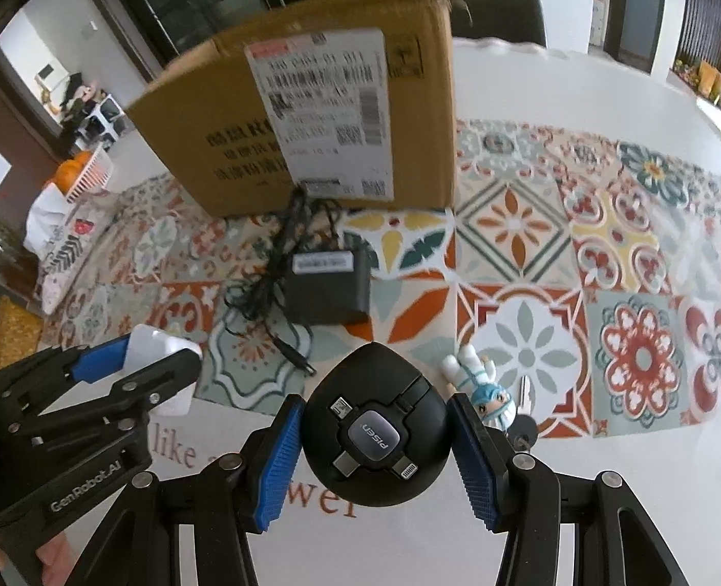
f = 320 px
> In three-dimensional space, how far apart are the spot at (300, 581) and the spot at (216, 172)?
12.0 inches.
> Quick one: the spot at (524, 205) or the spot at (368, 531), which is farther out from the camera?
The spot at (524, 205).
> How far from the spot at (439, 543) is the spot at (377, 271)?
7.1 inches.
> Which of the spot at (388, 472) and the spot at (439, 543) is at the greater distance from the camera?
The spot at (439, 543).
> Based on this photo, what's the distance between the spot at (368, 531) and the spot at (388, 472)?
3.8 inches.
